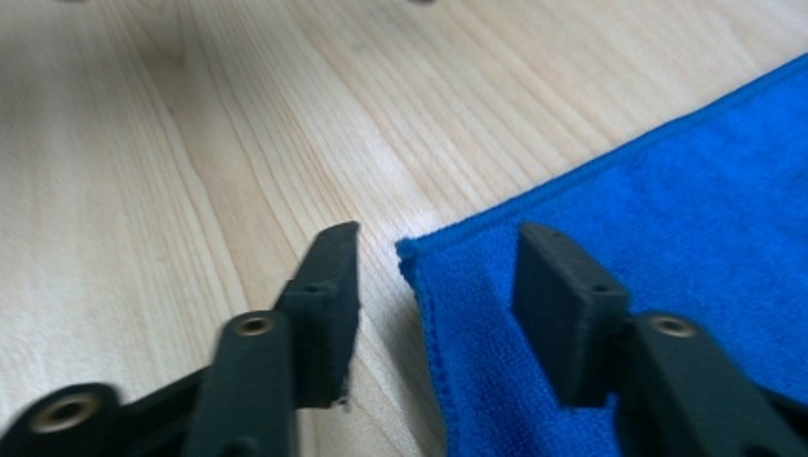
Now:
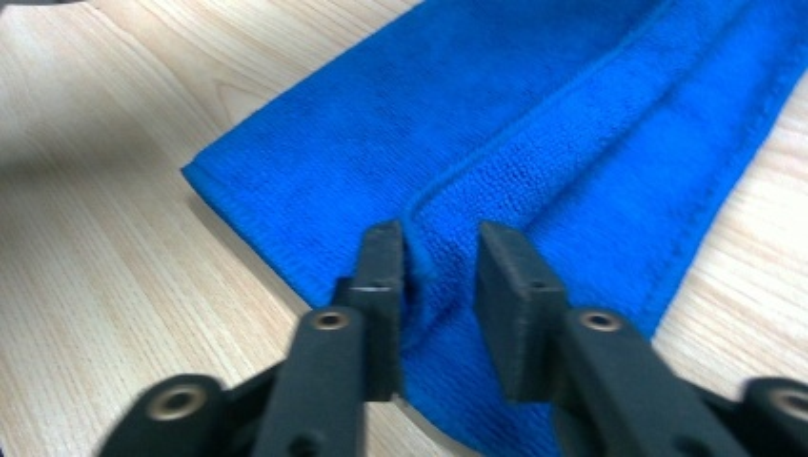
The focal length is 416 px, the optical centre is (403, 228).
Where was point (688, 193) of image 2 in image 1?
out of view
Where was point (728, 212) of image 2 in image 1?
out of view
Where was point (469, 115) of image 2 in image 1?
out of view
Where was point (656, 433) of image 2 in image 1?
on the gripper
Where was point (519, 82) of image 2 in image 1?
out of view
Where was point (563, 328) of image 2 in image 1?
on the gripper
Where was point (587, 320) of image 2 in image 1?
on the gripper
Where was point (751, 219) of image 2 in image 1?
out of view
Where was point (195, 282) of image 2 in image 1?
out of view
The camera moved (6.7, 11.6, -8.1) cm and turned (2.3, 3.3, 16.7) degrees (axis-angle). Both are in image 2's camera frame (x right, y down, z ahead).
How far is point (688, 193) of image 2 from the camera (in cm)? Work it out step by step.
Same point in image 1: out of view, so can't triangulate
Depth by eye ≈ 13.2 cm
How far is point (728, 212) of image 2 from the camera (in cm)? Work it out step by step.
Same point in image 1: out of view, so can't triangulate
Depth by eye ≈ 13.6 cm
